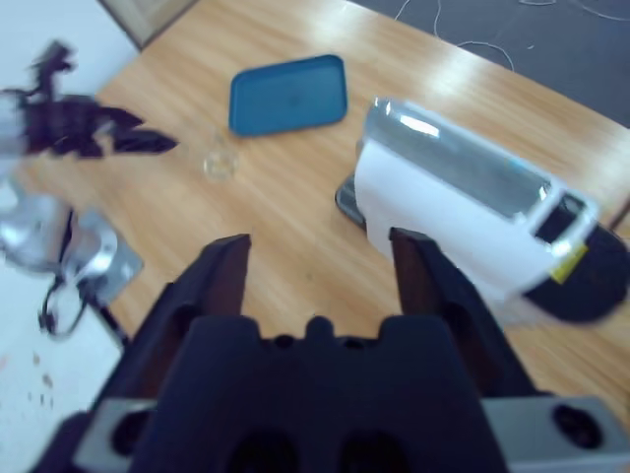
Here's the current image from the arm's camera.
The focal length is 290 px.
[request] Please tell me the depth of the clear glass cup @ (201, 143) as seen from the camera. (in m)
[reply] 0.59 m
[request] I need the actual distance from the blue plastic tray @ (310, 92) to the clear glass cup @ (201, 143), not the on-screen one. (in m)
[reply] 0.24 m
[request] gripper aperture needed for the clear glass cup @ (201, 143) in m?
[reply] 0.09 m
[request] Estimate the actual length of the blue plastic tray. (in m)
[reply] 0.24 m
